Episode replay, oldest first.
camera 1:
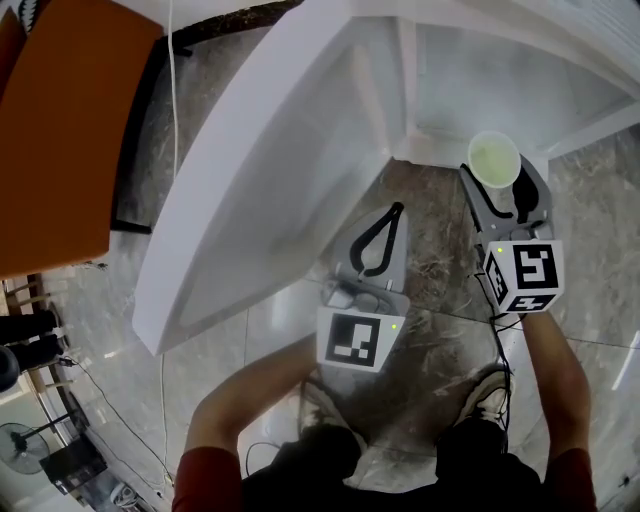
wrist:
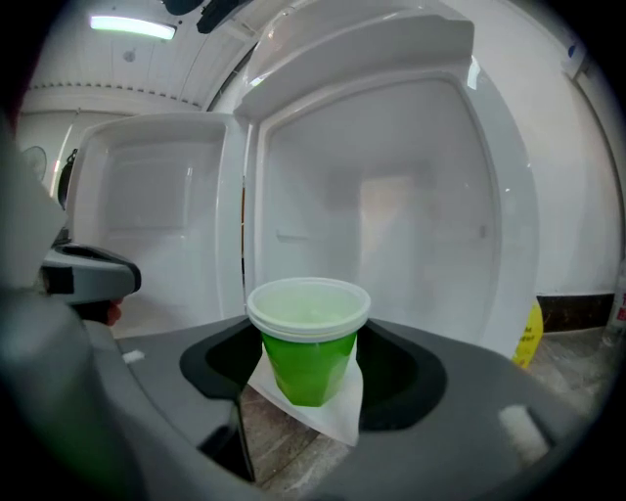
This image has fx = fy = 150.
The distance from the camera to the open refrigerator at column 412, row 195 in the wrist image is 20 cm.
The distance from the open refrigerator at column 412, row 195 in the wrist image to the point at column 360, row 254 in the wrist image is 13 cm.
